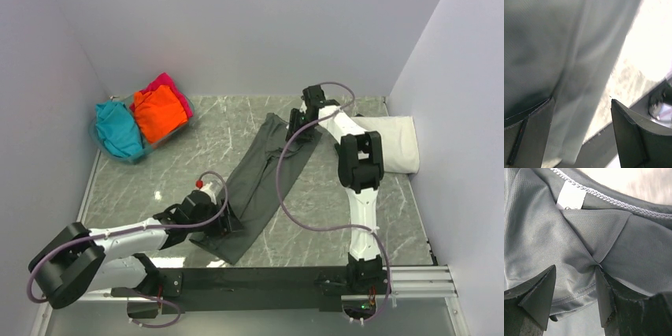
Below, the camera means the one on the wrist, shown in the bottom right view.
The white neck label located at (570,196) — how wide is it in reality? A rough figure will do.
The width across the white neck label located at (570,196) works out to 1 in.
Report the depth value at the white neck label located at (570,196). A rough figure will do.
The white neck label located at (570,196) is at a depth of 5 in.
